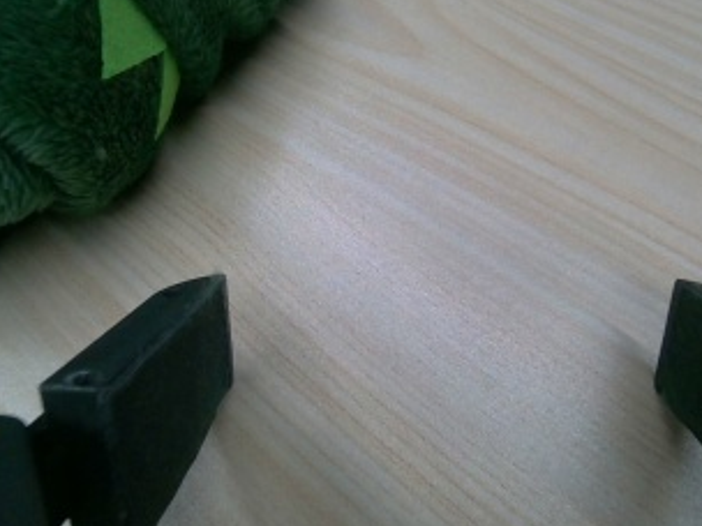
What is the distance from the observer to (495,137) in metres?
0.128

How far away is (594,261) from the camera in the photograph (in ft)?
0.357

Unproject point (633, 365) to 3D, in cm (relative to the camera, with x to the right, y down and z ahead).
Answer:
(5.8, 2.1, 9.7)

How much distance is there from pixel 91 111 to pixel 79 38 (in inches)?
0.54

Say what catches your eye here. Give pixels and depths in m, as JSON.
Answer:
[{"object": "plush toy", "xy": [33, 91], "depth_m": 0.096}, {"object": "light green tag", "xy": [132, 44], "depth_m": 0.109}]

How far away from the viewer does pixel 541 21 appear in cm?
14.8

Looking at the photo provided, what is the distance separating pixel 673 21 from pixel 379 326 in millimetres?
133

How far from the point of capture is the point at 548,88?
0.135 meters

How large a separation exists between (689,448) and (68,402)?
10.1 centimetres

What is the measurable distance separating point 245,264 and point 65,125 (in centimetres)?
4.4

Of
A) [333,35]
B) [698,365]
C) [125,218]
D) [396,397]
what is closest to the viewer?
[698,365]

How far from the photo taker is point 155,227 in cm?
12.3

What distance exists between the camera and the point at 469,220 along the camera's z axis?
0.383ft

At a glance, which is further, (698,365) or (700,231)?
(700,231)

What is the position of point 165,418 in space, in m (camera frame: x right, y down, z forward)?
(-0.024, 0.020, 0.068)

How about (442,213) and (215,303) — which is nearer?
(215,303)

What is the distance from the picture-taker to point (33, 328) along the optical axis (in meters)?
0.113

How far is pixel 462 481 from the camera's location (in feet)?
0.295
